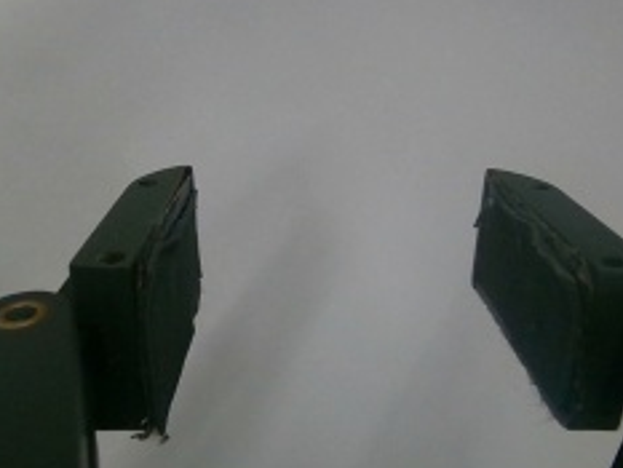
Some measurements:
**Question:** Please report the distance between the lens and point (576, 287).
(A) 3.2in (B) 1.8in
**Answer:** (A)

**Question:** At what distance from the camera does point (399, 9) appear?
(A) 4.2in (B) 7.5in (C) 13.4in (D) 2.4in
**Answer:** (B)

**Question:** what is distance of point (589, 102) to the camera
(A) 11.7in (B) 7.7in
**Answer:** (B)

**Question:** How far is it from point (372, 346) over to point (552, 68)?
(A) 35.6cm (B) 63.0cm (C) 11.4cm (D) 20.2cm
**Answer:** (C)

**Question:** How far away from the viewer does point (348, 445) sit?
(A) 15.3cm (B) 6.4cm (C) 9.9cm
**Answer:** (A)

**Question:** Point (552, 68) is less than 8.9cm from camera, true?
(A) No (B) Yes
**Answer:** (A)

